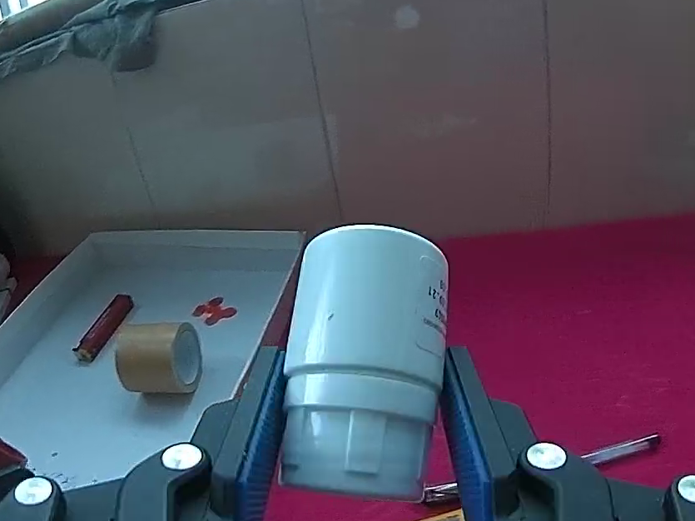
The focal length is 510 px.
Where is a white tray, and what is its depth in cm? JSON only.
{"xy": [83, 431], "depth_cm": 31.4}
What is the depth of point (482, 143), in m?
0.44
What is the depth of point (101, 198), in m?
0.50
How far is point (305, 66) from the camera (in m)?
0.42
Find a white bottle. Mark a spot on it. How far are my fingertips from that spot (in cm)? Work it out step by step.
Where the fingertips would meet: at (367, 366), depth ≈ 12.9 cm
White bottle: at (365, 352), depth ≈ 9.9 cm
Forward = object depth - fingertip depth = 9.9 - 12.9 = -3.0 cm
Right of the fingertips ≈ -0.1 cm
Down from the fingertips ≈ -1.2 cm
Straight-line distance = √(forward² + right² + down²) = √((-3.0)² + (-0.1)² + (-1.2)²) = 3.2 cm
